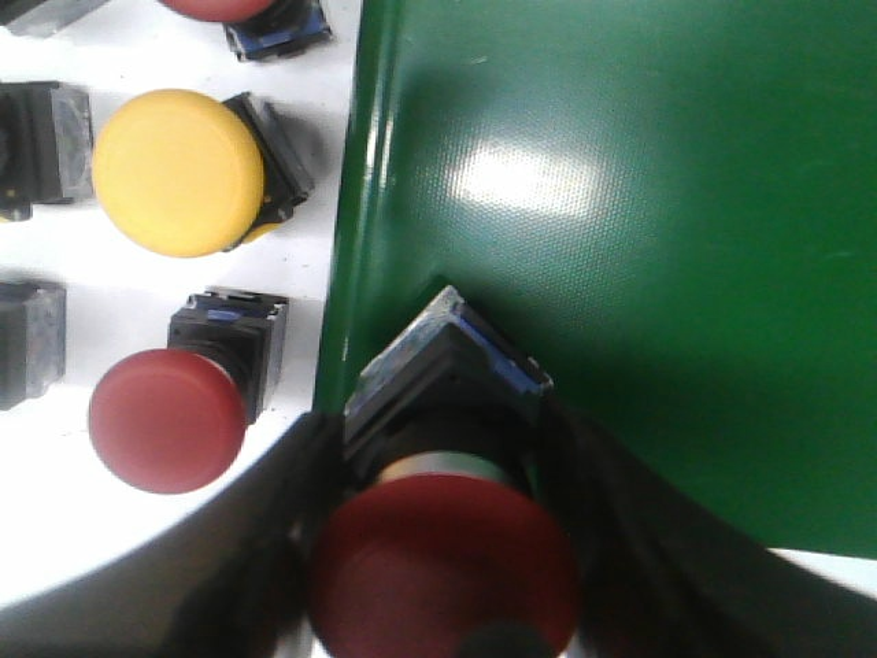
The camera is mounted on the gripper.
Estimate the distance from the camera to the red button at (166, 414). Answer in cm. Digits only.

16.5

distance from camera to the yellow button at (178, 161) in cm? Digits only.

15.3

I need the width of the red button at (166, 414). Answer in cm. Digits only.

3.7

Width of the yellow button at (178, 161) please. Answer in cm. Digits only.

3.8

